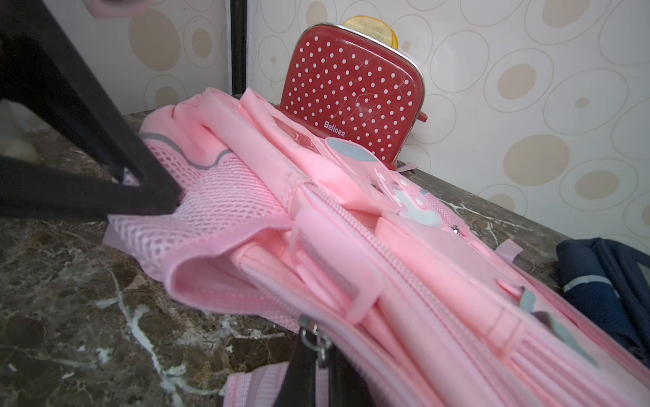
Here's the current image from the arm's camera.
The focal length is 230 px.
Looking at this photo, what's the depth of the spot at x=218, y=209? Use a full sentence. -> Along the camera's viewing axis, the spot at x=218, y=209 is 93 mm out.
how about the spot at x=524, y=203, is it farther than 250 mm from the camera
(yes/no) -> yes
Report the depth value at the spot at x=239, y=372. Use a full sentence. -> Judging by eye, the spot at x=239, y=372 is 177 mm from the camera.
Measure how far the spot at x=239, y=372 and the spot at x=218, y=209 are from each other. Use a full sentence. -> The distance of the spot at x=239, y=372 from the spot at x=218, y=209 is about 148 mm.
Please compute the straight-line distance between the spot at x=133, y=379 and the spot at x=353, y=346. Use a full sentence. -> Taking depth into account, the spot at x=133, y=379 and the spot at x=353, y=346 are 183 mm apart.
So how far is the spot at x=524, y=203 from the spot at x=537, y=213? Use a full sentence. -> The distance of the spot at x=524, y=203 from the spot at x=537, y=213 is about 33 mm.
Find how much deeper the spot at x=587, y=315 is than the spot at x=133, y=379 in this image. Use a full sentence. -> In this image, the spot at x=587, y=315 is behind the spot at x=133, y=379 by roughly 124 mm.
